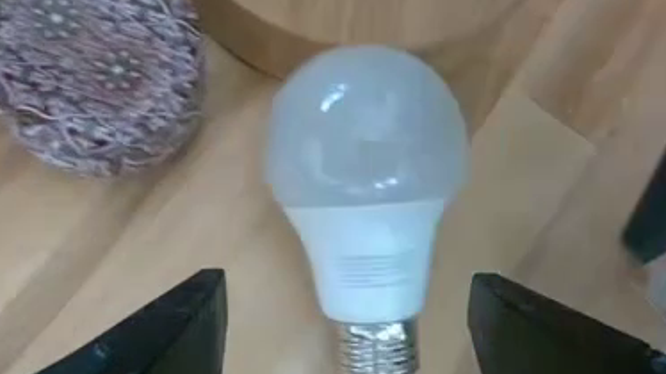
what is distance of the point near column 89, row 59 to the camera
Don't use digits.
One hundred forty-eight millimetres.

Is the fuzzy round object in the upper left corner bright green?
No, it's purplish-grey.

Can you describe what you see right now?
I see a white light bulb with a metal screw base between my two dark gripper fingers, over a wooden surface with a fuzzy purplish-grey round object at the upper left.

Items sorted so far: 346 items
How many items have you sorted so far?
346 items.

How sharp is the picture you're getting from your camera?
It is somewhat soft and blurry, though the main shapes are clear.

